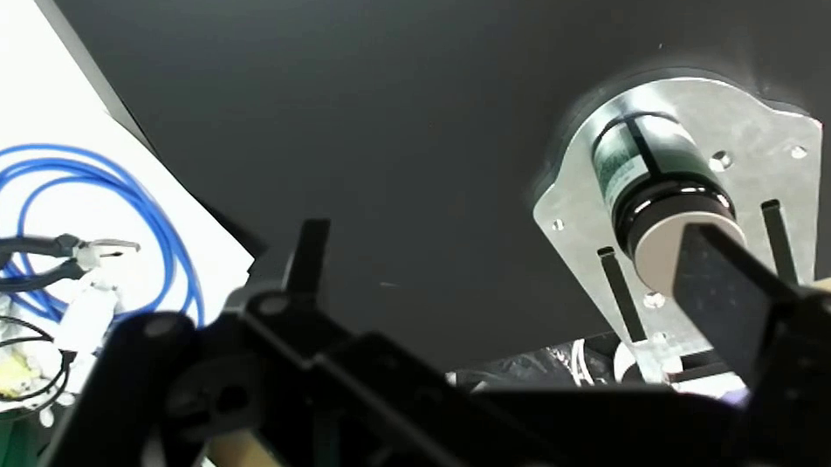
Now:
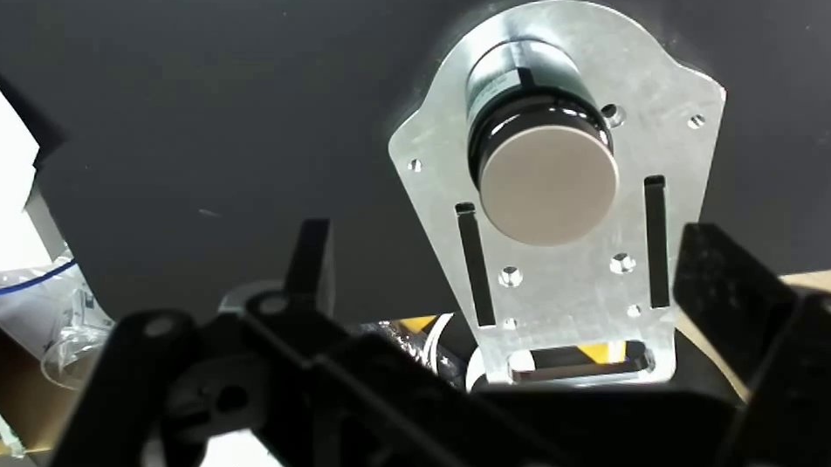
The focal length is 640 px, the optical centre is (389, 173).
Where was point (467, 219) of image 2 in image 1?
[609, 260]
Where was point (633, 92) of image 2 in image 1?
[738, 138]
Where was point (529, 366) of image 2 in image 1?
[678, 368]
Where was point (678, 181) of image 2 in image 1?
[792, 203]
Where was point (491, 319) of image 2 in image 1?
[642, 335]
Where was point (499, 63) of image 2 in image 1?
[622, 146]
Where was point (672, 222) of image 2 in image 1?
[793, 236]
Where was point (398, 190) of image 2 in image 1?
[546, 247]
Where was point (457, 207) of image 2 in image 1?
[599, 251]
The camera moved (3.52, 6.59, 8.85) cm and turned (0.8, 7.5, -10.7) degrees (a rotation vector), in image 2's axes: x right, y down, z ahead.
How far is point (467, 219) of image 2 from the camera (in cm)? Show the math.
Match in image 1: (609, 260)
Lens distortion: small
Corrected for the turn = (609, 260) rotated by (-0.8, -7.5, 10.7) degrees = (500, 297)
Parallax in y = 297 - 219 = 78 px
Pixels from centre = 297 - 173 = 124 px
Depth = (focal length · move down - pixels from centre · move ahead) / parallax = (640 · 6.59 - 124 · 8.85) / 78 = (4217.6 - 1097.4) / 78 = 3120.2 / 78 = 40.0 cm
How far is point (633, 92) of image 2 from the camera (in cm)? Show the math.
Match in image 1: (738, 138)
Lens distortion: small
Corrected for the turn = (738, 138) rotated by (-0.8, -7.5, 10.7) degrees = (636, 203)
Parallax in y = 203 - 92 = 111 px
Pixels from centre = 203 - 173 = 30 px
Depth = (focal length · move down - pixels from centre · move ahead) / parallax = (640 · 6.59 - 30 · 8.85) / 111 = (4217.6 - 265.5) / 111 = 3952.1 / 111 = 35.6 cm
